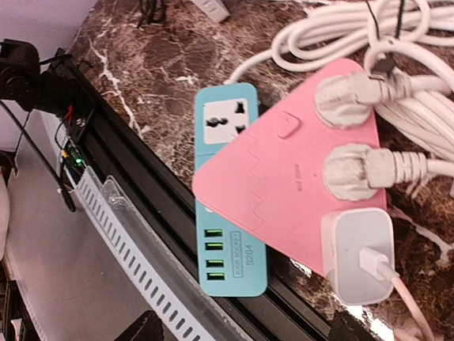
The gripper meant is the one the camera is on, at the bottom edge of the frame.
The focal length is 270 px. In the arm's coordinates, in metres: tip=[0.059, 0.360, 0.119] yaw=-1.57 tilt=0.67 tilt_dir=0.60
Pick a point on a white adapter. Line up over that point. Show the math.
White adapter: pixel (356, 230)
Where the gripper would land: (307, 271)
Gap right in the image ≈ 0.038 m
Gap up in the image ≈ 0.036 m
Image right, in the arm's axes = (cos(yaw), sin(yaw)) = (cos(-1.57), sin(-1.57)) = (0.001, -1.000)
Image up, in the arm's axes = (-sin(yaw), cos(yaw)) = (1.000, 0.001)
Move = gap right × image right + gap up × image up = 0.038 × (0.001, -1.000) + 0.036 × (1.000, 0.001) = (0.036, -0.038) m
New position = tip + move = (0.059, 0.360) + (0.036, -0.038) = (0.095, 0.322) m
Distance to move = √(0.036² + (-0.038)²) = 0.052 m
Lined up already (within 0.02 m)? 0.052 ≥ 0.02, so no
